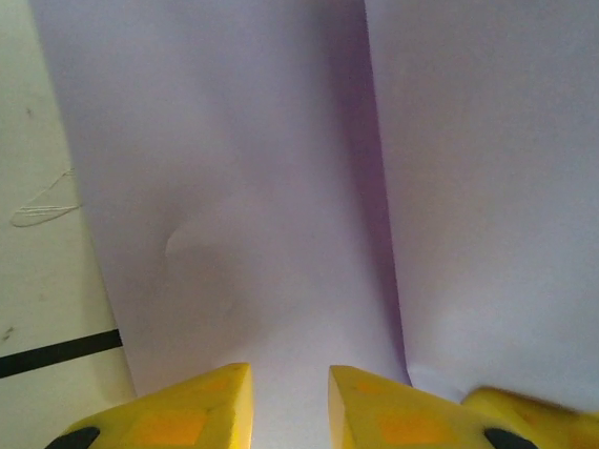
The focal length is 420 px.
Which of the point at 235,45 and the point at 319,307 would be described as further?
the point at 319,307

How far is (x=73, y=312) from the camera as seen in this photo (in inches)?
3.07

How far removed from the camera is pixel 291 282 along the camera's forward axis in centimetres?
11.8

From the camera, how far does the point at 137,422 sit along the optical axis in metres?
0.065

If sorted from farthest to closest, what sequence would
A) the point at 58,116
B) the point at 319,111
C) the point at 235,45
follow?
the point at 319,111
the point at 235,45
the point at 58,116

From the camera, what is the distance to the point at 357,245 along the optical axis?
0.449ft

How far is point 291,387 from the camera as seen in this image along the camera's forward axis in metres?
0.123

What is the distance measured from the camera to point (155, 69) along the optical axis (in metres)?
0.084

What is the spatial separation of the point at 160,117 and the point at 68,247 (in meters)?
0.032

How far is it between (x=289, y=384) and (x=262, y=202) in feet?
0.182

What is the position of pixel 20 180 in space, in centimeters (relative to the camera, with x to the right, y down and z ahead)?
(-4.8, -0.8, 7.0)

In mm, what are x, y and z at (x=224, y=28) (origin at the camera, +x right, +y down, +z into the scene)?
(-17, -44, 94)

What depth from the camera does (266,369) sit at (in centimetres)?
11.5

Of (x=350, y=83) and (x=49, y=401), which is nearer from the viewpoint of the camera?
(x=49, y=401)

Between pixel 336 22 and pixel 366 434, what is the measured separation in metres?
0.105

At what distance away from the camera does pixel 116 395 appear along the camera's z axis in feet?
0.281

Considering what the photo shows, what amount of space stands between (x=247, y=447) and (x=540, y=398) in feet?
0.282

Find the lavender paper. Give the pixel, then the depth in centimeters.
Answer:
(243, 189), 10.3 centimeters
